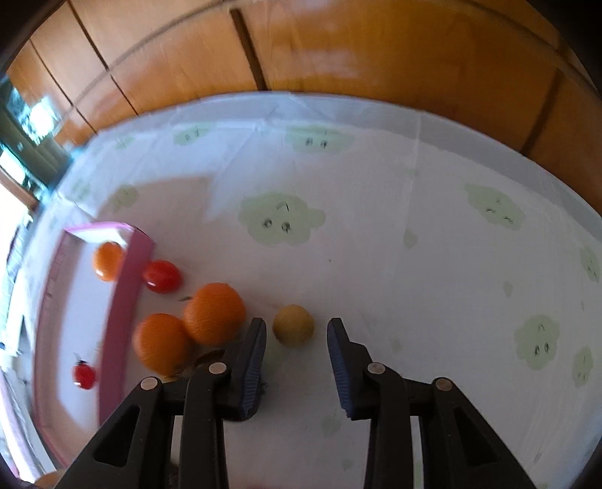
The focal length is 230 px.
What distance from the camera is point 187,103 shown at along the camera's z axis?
0.302m

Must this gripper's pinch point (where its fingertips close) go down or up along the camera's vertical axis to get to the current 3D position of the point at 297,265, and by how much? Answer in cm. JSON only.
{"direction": "up", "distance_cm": 3.5}

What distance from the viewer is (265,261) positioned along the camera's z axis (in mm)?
159

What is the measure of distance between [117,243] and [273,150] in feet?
0.568

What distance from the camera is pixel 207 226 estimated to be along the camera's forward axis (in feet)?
0.587

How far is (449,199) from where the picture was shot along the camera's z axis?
151mm

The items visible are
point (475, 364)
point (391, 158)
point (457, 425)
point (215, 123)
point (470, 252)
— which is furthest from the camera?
point (215, 123)

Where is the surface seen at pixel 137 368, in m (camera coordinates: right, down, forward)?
(-0.129, 0.086, 0.140)

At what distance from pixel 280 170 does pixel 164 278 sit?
0.127 metres

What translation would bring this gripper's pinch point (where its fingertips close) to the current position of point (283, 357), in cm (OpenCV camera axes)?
(-0.9, 2.1, 0.4)

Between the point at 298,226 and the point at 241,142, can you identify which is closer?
the point at 298,226

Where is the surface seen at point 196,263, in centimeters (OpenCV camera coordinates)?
(-7.7, 0.1, 16.8)

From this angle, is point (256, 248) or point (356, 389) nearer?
point (356, 389)

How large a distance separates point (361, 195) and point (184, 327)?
15.3cm

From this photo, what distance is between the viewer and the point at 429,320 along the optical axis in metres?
0.125

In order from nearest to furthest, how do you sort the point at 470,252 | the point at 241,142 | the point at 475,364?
1. the point at 475,364
2. the point at 470,252
3. the point at 241,142

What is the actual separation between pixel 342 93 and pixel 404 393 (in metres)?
0.315

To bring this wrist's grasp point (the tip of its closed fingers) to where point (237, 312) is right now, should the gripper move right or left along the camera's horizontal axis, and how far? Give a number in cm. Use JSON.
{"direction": "left", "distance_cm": 3.4}

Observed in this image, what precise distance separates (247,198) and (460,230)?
0.560ft

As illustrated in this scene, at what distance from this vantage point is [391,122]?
7.52 inches

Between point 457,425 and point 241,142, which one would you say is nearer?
point 457,425

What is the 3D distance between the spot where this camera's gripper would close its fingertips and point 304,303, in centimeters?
1.9

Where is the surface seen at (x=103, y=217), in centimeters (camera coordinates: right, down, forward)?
(-25.2, -5.8, 21.9)

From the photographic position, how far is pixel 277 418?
0.118m

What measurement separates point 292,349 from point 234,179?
15.1 centimetres

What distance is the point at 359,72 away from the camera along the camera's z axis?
198 mm

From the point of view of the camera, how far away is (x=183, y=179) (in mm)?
208
